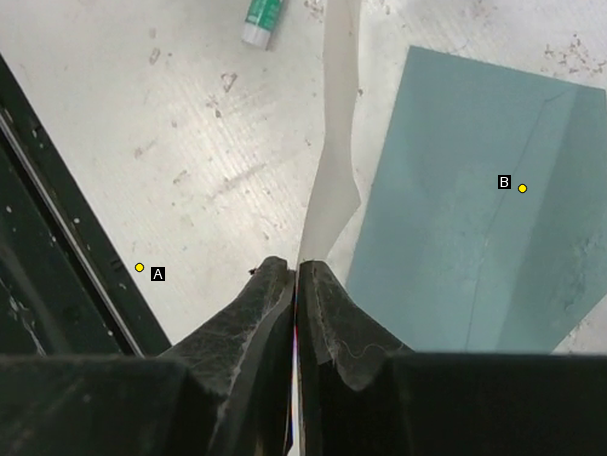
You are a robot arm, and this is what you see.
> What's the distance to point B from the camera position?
Roughly 34.9cm from the viewpoint.
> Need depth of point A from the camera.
Depth: 41.0cm.
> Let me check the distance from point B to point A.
Approximately 28.5cm.
